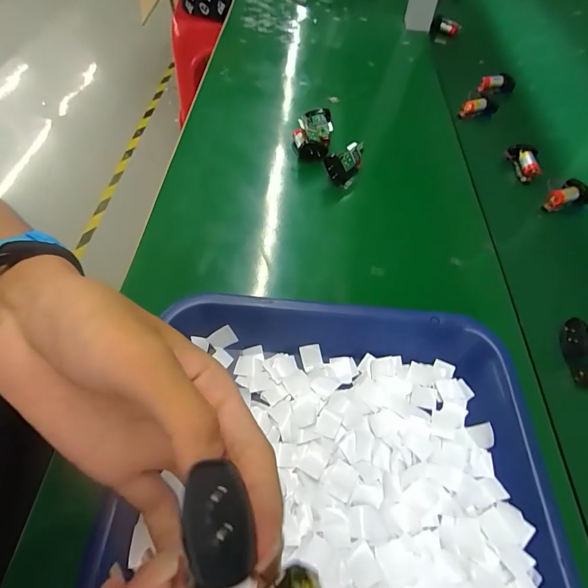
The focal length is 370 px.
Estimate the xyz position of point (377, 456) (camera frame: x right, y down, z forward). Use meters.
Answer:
(0.054, 0.104, 0.236)

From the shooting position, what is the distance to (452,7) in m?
0.776

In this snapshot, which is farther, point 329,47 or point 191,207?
point 329,47

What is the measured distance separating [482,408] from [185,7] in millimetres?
1501

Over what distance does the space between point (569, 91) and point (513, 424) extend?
0.743 metres

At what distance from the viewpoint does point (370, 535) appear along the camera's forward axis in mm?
202

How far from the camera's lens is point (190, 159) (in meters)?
0.394

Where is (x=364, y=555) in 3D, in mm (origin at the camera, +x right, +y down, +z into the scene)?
(37, 139, 195)

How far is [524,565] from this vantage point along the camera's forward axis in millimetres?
199

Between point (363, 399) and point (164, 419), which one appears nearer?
point (164, 419)

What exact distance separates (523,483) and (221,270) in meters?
0.265

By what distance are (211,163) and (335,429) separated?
30.5 cm

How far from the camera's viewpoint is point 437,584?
0.189 metres

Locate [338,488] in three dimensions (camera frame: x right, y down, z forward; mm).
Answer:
(27, 117, 220)

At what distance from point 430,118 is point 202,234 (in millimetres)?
404

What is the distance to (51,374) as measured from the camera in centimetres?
15.4

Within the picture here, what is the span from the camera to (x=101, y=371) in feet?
0.419

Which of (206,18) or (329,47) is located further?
(206,18)

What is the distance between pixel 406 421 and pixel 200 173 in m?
0.309

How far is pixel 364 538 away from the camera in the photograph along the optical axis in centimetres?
20.0

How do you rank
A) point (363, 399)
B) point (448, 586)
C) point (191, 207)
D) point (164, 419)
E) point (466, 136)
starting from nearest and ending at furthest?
point (164, 419), point (448, 586), point (363, 399), point (191, 207), point (466, 136)

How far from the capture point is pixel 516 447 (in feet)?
0.756

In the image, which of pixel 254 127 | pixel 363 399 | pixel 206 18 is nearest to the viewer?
pixel 363 399
